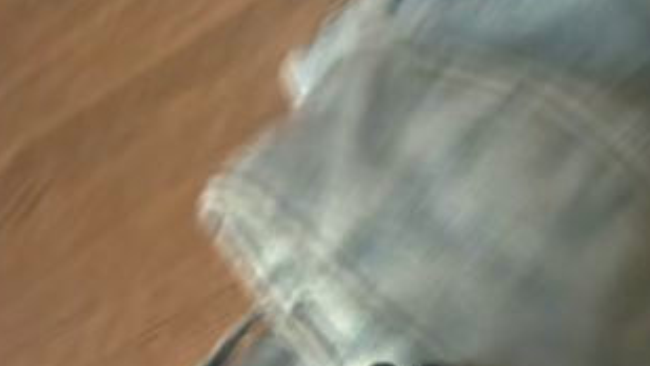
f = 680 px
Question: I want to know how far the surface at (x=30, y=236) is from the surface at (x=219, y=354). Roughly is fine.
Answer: approximately 9 cm

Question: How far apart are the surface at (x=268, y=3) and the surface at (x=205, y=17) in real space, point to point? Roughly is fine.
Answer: approximately 2 cm

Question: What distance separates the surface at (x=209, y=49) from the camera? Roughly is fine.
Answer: approximately 22 cm

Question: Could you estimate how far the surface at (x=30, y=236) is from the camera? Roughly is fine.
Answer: approximately 27 cm

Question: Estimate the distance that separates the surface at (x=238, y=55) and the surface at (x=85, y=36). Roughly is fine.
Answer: approximately 6 cm

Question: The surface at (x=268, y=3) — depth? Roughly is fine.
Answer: approximately 21 cm

